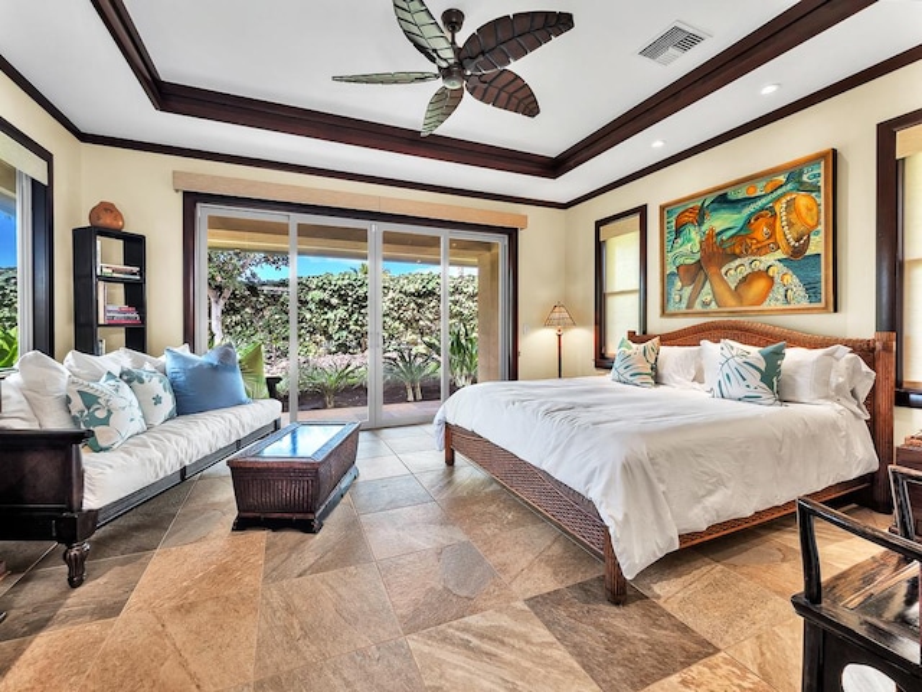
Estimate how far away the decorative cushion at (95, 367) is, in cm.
251.8
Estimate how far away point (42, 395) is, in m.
2.096
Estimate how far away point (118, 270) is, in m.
3.451
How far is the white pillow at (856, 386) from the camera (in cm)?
254.3
